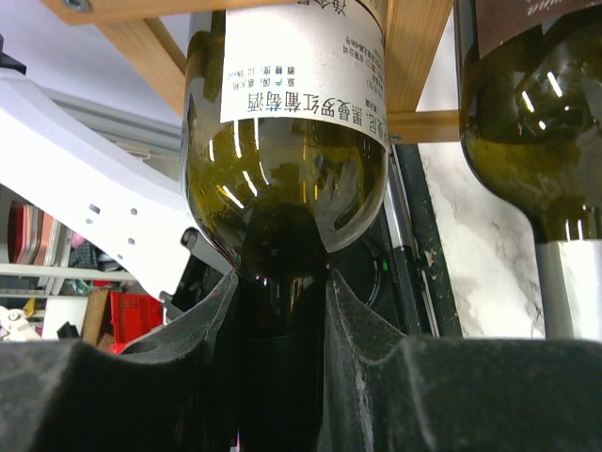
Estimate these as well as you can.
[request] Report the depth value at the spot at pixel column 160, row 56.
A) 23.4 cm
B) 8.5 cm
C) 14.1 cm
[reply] C
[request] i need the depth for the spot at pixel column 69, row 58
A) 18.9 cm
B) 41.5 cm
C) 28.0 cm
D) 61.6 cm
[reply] B
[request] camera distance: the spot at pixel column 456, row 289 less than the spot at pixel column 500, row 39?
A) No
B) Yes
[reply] A
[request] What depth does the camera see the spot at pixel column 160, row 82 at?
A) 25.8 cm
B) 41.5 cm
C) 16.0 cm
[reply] C
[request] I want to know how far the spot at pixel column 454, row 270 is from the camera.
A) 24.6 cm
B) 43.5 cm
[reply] A
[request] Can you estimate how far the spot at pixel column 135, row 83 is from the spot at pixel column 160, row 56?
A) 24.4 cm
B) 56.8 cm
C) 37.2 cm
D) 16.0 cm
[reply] C
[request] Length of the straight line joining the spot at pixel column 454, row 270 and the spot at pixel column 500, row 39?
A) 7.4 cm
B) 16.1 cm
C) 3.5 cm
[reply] B
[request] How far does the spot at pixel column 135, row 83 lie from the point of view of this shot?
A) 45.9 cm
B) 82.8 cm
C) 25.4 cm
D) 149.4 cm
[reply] A
